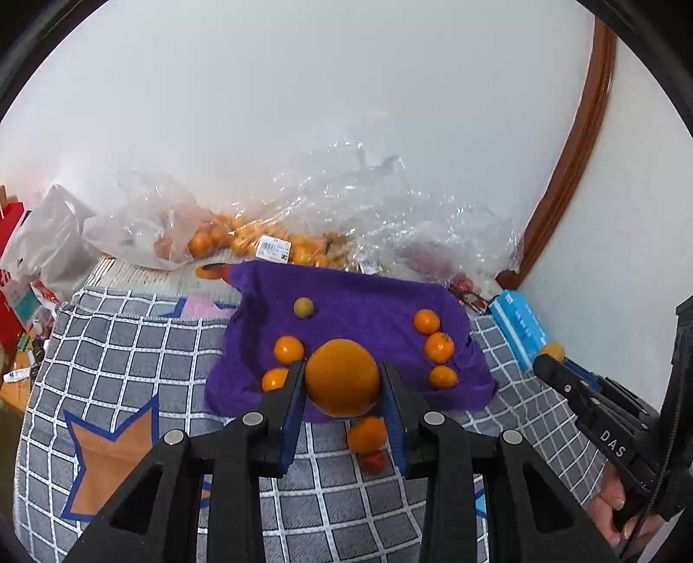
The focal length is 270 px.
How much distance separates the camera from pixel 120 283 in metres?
0.29

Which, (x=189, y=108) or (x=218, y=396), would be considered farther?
(x=189, y=108)

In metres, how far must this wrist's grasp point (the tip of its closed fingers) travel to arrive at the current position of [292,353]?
0.16

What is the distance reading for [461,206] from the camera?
1.071ft

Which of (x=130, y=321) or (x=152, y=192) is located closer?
(x=152, y=192)

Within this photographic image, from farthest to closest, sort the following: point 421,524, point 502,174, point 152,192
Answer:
point 502,174
point 152,192
point 421,524

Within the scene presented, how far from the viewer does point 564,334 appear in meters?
0.50

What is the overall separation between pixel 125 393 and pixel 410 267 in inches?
17.77

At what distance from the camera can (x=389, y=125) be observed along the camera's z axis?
39.1 cm

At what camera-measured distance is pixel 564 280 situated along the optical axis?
20.07 inches

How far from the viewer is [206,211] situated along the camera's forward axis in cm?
36.3

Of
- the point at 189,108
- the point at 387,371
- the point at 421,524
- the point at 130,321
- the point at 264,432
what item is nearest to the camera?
the point at 264,432

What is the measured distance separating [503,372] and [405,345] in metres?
0.19

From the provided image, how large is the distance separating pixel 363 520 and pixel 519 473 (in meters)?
0.21

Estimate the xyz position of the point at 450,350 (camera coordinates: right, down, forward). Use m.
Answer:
(0.149, 0.068, 0.343)

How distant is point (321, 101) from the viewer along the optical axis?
1.134ft

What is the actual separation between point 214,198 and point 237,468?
48.5 cm

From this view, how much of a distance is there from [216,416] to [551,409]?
517 millimetres

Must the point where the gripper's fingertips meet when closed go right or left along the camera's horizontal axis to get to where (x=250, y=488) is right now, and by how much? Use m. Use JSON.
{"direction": "left", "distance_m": 0.022}

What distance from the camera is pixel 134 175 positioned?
21.7cm

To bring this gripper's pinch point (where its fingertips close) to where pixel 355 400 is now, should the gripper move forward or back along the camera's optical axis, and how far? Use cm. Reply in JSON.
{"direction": "back", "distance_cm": 2.7}

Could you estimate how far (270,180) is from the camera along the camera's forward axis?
37.4 centimetres

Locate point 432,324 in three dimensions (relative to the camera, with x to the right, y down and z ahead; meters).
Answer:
(0.134, 0.036, 0.381)

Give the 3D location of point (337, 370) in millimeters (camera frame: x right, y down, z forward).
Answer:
(-2, 28, 104)

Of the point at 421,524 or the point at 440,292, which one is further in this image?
the point at 440,292

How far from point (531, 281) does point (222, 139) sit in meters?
0.82

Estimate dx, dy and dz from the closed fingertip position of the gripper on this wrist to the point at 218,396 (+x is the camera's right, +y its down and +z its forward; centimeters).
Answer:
(-11.3, 5.3, 8.5)
